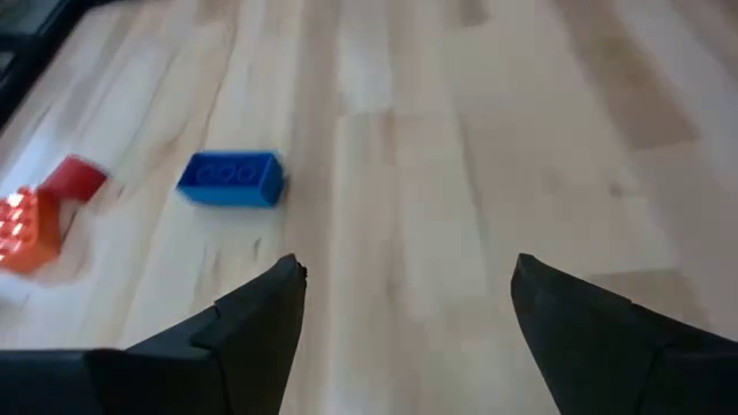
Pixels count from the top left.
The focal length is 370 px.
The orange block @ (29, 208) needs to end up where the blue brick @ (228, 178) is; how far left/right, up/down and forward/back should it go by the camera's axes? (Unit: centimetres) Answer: right 15.9 / up 1.9 / back 2.8
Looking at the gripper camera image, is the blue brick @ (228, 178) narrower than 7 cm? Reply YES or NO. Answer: YES
